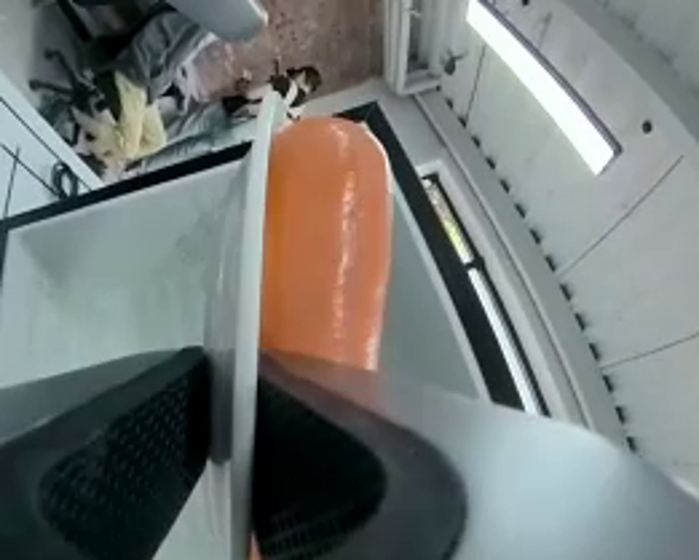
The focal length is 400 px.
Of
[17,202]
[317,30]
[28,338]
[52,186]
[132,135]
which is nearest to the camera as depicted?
[28,338]

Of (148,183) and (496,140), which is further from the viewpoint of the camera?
(496,140)

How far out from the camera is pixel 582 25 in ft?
5.149

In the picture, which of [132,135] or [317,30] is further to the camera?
[317,30]

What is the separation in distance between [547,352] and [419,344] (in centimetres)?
320.3

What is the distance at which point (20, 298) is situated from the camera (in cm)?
34.2

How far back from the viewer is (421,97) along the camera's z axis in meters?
3.718

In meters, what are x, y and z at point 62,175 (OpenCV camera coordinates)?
(-0.464, -0.150, 0.536)

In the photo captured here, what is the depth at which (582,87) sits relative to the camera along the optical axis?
2023 millimetres

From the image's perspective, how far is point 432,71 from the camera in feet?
11.413

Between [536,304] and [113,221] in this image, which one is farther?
[536,304]

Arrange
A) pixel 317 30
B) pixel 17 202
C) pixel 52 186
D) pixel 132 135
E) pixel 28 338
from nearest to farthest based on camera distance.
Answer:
pixel 28 338 < pixel 17 202 < pixel 52 186 < pixel 132 135 < pixel 317 30

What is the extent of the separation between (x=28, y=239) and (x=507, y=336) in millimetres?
3547

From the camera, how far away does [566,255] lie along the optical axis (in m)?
2.925

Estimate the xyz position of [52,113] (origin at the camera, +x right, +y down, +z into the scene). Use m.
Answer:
(-1.473, -0.774, 1.533)

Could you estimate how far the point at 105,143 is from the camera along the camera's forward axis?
187.0cm

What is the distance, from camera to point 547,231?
9.961 ft

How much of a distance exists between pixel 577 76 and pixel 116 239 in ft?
8.017

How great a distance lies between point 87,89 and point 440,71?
293.8cm

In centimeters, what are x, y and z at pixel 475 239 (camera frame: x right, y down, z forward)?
(108.7, -31.4, 363.5)

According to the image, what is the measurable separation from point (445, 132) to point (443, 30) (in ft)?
2.999

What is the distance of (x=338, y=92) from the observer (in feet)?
12.468

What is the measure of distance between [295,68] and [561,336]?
9.917 feet
